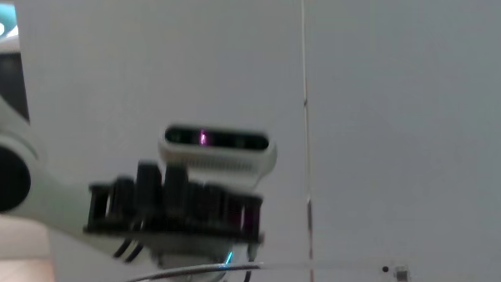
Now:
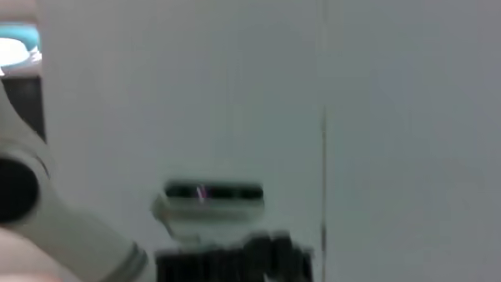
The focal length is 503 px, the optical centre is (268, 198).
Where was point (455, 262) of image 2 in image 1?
[438, 238]
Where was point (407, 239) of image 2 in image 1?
[391, 216]
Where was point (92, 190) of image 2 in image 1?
[81, 177]
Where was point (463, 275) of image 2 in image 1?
[446, 250]
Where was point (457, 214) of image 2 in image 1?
[439, 191]
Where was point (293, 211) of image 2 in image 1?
[280, 192]
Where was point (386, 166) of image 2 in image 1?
[370, 146]
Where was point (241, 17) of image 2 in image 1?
out of view
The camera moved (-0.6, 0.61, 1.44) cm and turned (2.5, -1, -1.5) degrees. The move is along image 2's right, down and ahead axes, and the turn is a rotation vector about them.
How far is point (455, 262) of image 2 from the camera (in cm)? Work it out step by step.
Match in image 1: (438, 238)
Lens distortion: small
Corrected for the turn = (438, 238) rotated by (-2.5, 1, 1.5) degrees = (447, 265)
Parallax in x = 447 - 455 = -8 px, too small to triangulate
Estimated depth ≈ 76.2 cm
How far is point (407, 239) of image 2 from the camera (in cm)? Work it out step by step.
Match in image 1: (391, 216)
Lens distortion: small
Corrected for the turn = (391, 216) rotated by (-2.5, 1, 1.5) degrees = (400, 242)
Parallax in x = 400 - 407 = -7 px, too small to triangulate
Estimated depth ≈ 76.2 cm
